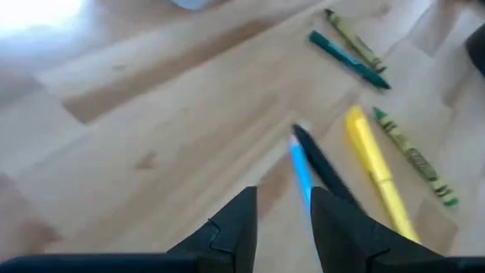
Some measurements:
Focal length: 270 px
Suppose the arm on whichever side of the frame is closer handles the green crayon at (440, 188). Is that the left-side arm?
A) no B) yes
A
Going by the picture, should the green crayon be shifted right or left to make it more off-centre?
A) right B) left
A
